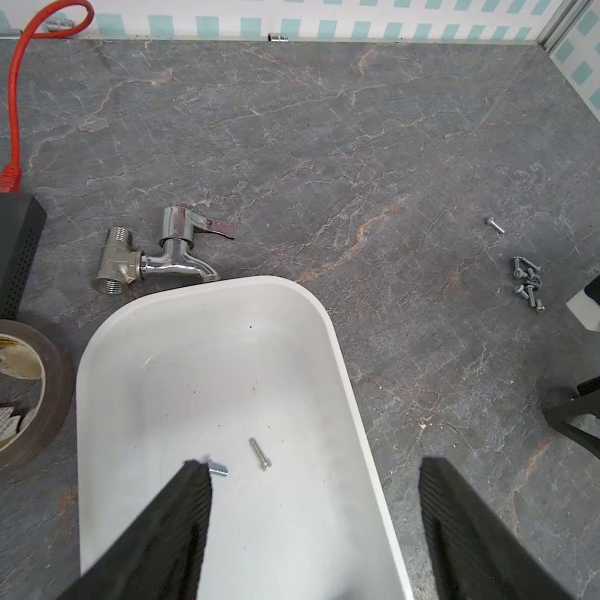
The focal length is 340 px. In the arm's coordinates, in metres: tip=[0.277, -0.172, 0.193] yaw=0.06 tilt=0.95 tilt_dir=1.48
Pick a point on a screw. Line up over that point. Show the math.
Screw: at (264, 461)
Spot straight below the gripper: (261, 475)
Offset right in the picture ≈ 0.001 m
Offset up in the picture ≈ 0.009 m
Picture right, in the arm's axes = (cos(yaw), sin(yaw)) = (cos(0.06), sin(0.06)) = (0.998, 0.060)
Picture up, in the arm's axes = (-sin(yaw), cos(yaw)) = (-0.060, 0.998)
Move = offset right × picture right + offset up × picture up = 0.001 × (0.998, 0.060) + 0.009 × (-0.060, 0.998) = (0.000, 0.009) m
Target = tip + move = (0.277, -0.172) + (0.000, 0.009) = (0.277, -0.163) m
Distance to move = √(0.000² + 0.009²) = 0.009 m
Lined up to begin with (within 0.02 m)? 0.009 < 0.02, so yes
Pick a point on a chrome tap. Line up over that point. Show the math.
Chrome tap: at (124, 263)
Spot straight below the gripper: (261, 475)
Offset right in the picture ≈ -0.122 m
Offset up in the picture ≈ 0.145 m
Picture right, in the arm's axes = (cos(yaw), sin(yaw)) = (cos(0.06), sin(0.06)) = (0.998, 0.060)
Picture up, in the arm's axes = (-sin(yaw), cos(yaw)) = (-0.060, 0.998)
Move = offset right × picture right + offset up × picture up = -0.122 × (0.998, 0.060) + 0.145 × (-0.060, 0.998) = (-0.130, 0.137) m
Target = tip + move = (0.277, -0.172) + (-0.130, 0.137) = (0.147, -0.035) m
Distance to move = √((-0.130)² + 0.137²) = 0.189 m
Lined up to begin with (within 0.02 m)? 0.189 ≥ 0.02, so no
